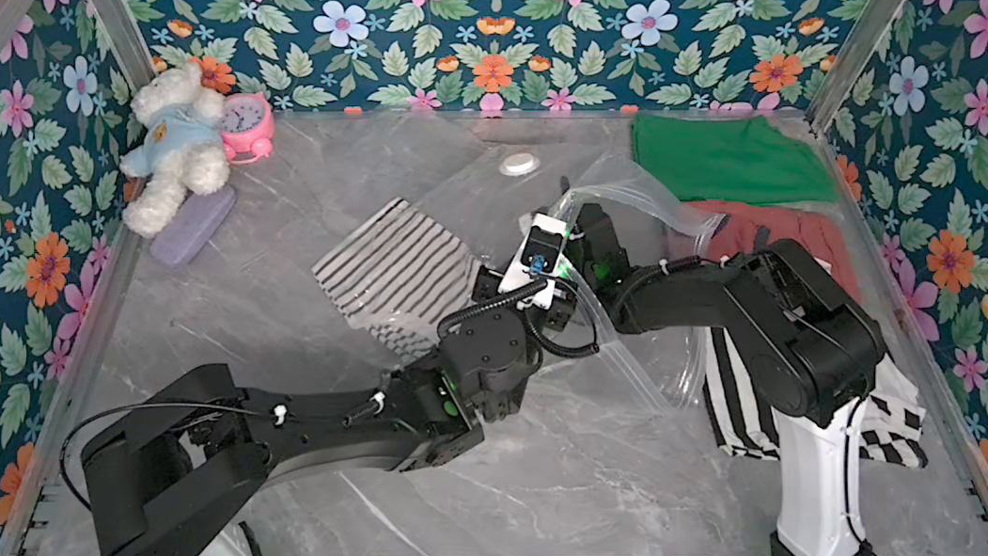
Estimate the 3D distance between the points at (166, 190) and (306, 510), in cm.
51.7
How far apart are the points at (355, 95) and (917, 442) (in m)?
0.97
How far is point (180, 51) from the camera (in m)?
1.16
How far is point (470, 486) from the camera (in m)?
0.84
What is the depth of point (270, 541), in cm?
80.1
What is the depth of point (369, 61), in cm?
117.1
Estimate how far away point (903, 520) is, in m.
0.81
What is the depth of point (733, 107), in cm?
125.5
